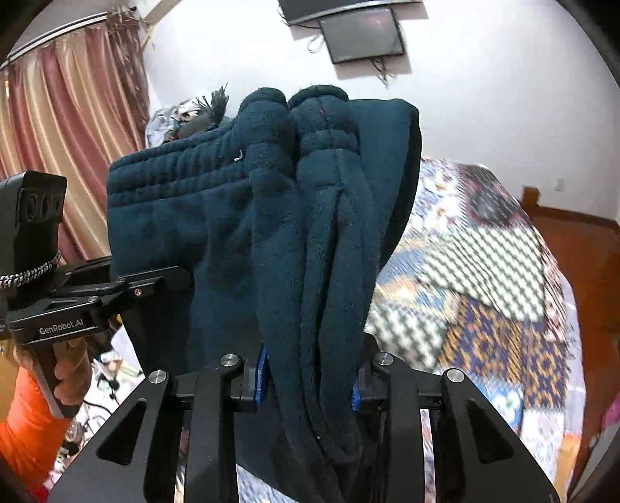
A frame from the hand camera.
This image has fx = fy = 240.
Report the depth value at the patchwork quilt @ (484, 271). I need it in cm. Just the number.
34
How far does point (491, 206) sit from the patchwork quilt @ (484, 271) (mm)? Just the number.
185
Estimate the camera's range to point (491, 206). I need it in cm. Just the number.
41
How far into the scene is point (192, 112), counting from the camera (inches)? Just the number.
52
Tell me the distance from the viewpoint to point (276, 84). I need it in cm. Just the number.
120
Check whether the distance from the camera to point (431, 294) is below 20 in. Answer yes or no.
Yes.
